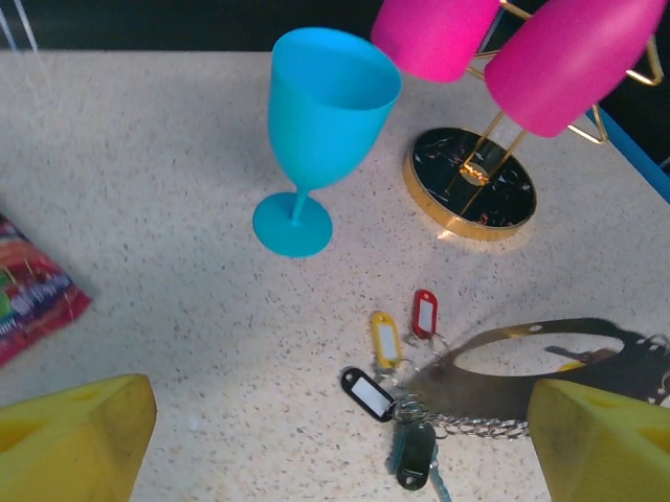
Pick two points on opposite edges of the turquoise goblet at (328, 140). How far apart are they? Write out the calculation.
Physical size ≈ 18.2 cm
Edges: (315, 253), (341, 32)
Apparent size = sqrt((341 - 315)^2 + (253 - 32)^2) = 223 px
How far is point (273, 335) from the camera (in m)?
0.320
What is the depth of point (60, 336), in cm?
28.3
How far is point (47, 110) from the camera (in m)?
0.389
